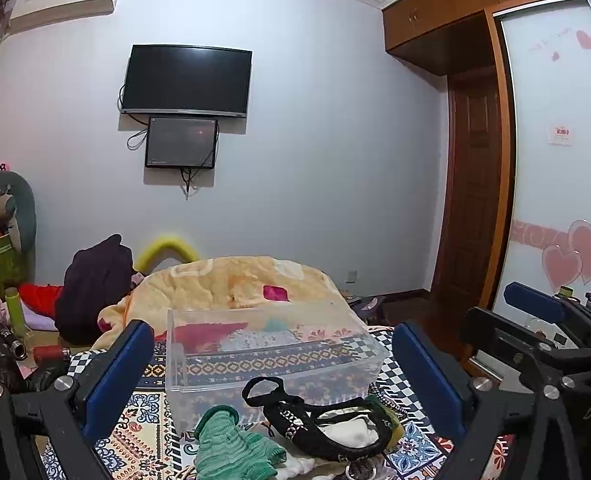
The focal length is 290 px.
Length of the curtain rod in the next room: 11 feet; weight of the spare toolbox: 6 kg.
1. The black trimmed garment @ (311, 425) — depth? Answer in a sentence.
It's about 207 mm away.
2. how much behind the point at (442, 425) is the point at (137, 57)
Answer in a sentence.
Depth difference is 1134 mm.
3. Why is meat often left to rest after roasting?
So it keeps more of its juices
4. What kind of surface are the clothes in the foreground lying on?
They are lying on a cloth with a colourful, tile-like pattern.
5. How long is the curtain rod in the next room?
The curtain rod in the next room is 11 feet long.
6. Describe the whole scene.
A clear plastic box sits on a patterned cloth, with a green knitted item and a black and white garment in front of it. Behind it are a yellowish blanket and a dark bundle, and two dark screens hang on a pale wall. Black and blue gripper parts reach in from both sides, and there is a brown wooden door at the right.
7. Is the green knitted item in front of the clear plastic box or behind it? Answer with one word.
Front
